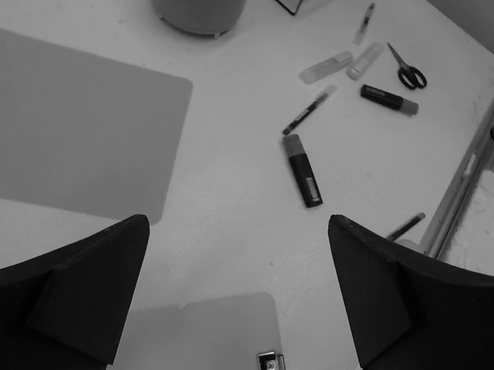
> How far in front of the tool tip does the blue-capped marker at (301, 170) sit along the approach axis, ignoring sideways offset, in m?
approximately 0.191 metres
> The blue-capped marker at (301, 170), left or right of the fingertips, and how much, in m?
right by 0.076 metres
